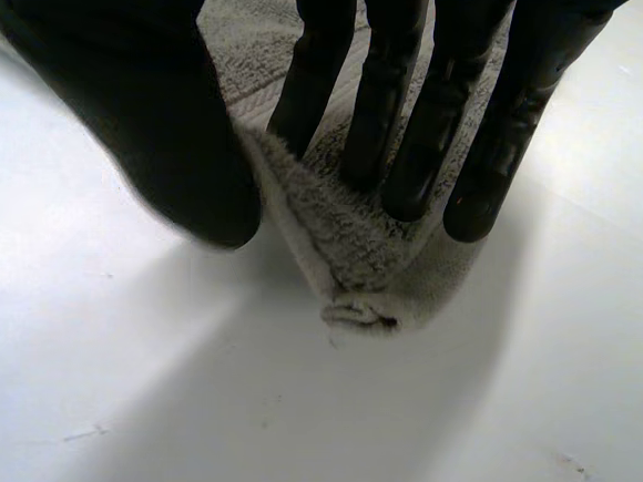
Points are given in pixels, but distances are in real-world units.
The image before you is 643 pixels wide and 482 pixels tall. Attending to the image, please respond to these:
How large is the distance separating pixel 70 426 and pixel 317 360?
5.6 centimetres

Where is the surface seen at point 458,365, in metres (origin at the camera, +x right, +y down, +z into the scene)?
(0.037, 0.033, 0.116)

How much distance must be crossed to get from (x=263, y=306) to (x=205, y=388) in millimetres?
25

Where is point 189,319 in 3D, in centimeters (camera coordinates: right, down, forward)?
(-3.3, 2.0, 11.1)

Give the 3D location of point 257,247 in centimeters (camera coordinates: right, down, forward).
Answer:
(-1.9, 0.2, 12.8)

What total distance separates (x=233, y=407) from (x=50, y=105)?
123 millimetres

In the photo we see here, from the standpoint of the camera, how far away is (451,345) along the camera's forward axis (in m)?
0.119

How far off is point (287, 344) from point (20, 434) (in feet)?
0.194

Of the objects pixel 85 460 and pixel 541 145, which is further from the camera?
pixel 541 145

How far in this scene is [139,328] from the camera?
10.8 centimetres

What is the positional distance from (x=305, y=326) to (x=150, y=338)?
0.126 feet

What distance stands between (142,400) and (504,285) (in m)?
0.109

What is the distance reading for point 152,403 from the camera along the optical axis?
0.098 meters

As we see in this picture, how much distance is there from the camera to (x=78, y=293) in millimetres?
111

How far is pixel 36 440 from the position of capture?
9.1 cm

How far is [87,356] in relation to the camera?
0.102 metres

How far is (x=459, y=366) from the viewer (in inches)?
4.57

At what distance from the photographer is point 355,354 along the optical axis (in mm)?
112

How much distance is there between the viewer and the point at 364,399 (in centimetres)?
10.6
